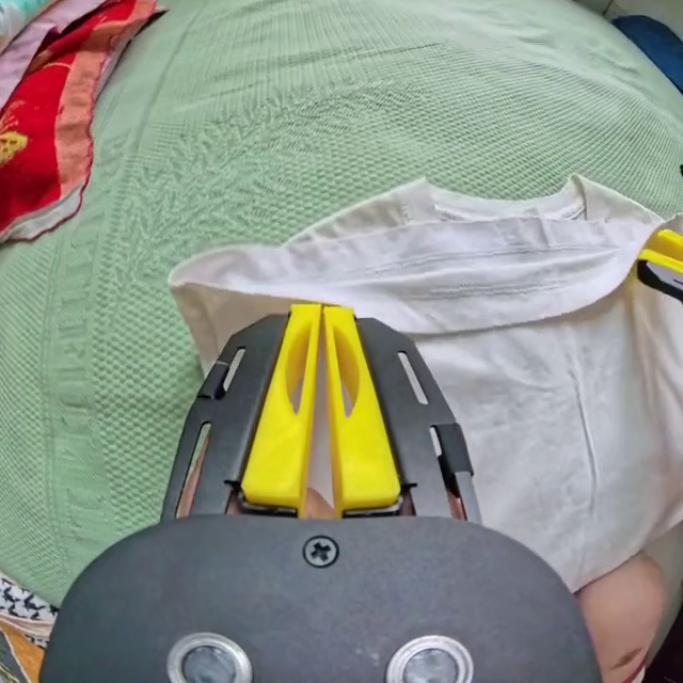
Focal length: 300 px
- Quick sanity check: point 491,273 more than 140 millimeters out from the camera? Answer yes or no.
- yes
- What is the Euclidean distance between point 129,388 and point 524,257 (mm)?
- around 342 millimeters
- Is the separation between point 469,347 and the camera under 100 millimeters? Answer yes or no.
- no
